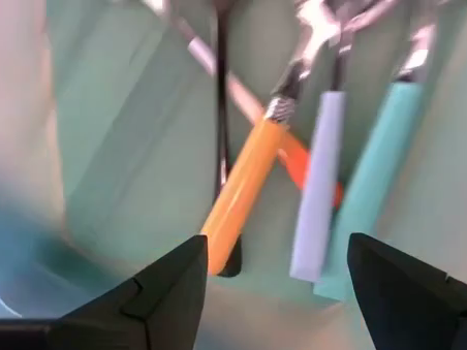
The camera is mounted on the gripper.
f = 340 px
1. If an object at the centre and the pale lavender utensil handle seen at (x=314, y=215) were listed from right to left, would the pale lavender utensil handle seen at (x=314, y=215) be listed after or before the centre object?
before
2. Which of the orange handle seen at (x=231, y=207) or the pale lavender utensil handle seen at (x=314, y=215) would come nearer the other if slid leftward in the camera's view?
the pale lavender utensil handle
